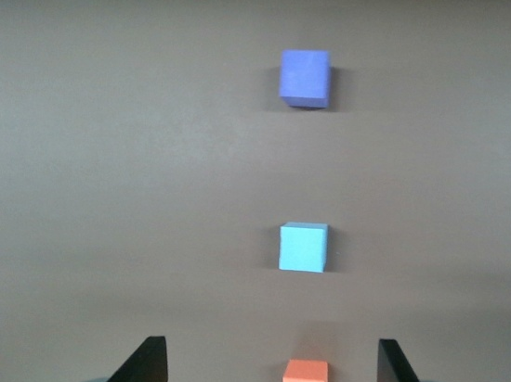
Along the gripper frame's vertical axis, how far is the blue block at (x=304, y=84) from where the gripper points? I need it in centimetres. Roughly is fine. up by 20 cm
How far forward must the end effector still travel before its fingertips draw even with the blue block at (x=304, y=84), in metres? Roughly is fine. roughly 0.33 m
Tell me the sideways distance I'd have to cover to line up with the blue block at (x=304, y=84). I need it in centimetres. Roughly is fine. right by 2 cm
